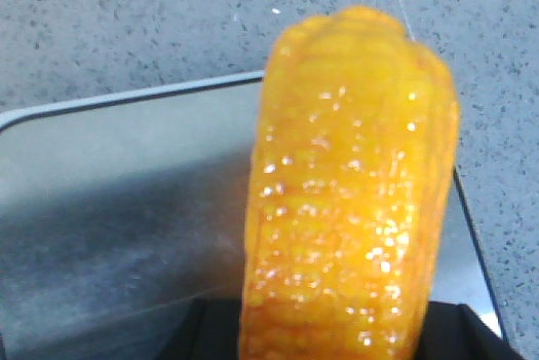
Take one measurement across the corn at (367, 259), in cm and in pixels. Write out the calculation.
Real size ≈ 3.7 cm
Edge pixels: (244, 241), (434, 269)
Apparent size = sqrt((434 - 244)^2 + (269 - 241)^2) = 192 px
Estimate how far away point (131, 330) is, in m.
0.130
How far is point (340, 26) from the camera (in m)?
0.094
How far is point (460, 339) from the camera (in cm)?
10.1
